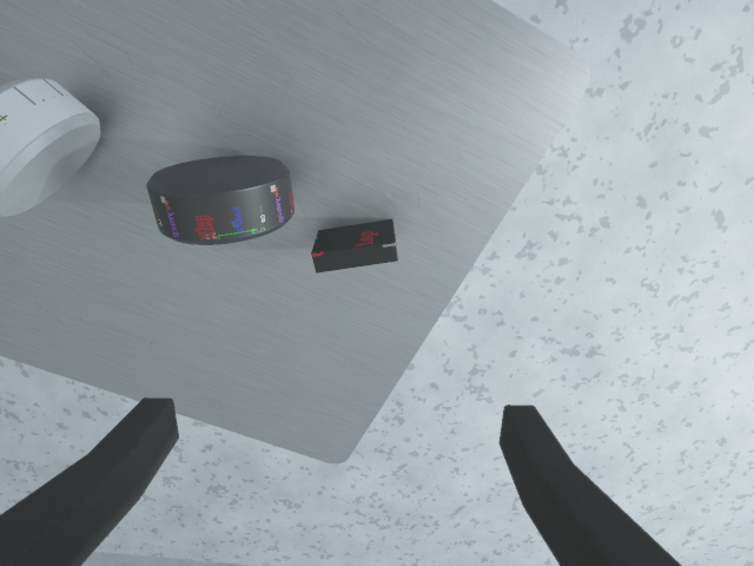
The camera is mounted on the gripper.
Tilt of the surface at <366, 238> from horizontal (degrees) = 89
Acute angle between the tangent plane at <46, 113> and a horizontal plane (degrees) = 65
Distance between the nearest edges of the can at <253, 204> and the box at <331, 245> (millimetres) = 26
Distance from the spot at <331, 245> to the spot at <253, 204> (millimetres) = 69
